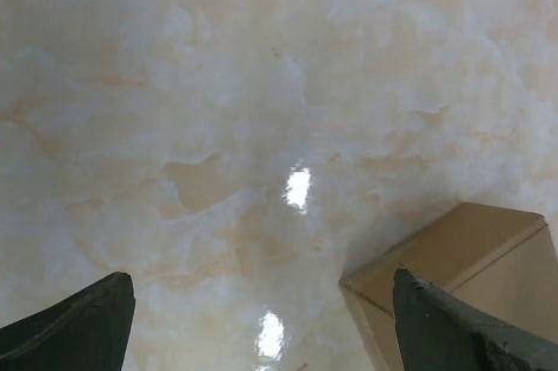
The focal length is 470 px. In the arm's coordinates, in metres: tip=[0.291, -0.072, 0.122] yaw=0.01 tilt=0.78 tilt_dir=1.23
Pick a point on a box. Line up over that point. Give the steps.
Box: at (490, 255)
Where the gripper would land: (197, 230)
Offset right in the image ≈ 0.141 m
Offset up in the image ≈ -0.010 m
Image right, in the arm's axes = (cos(yaw), sin(yaw)) = (cos(0.01), sin(0.01)) = (1.000, 0.010)
Image up, in the arm's axes = (-sin(yaw), cos(yaw)) = (-0.010, 1.000)
Move = offset right * image right + offset up * image up = 0.141 * (1.000, 0.010) + (-0.010) * (-0.010, 1.000) = (0.141, -0.009) m
Goal = tip + move = (0.291, -0.072) + (0.141, -0.009) = (0.432, -0.081) m
Length of the move = sqrt(0.141^2 + (-0.009)^2) = 0.141 m
Lined up to begin with (within 0.02 m)? 0.141 >= 0.02, so no
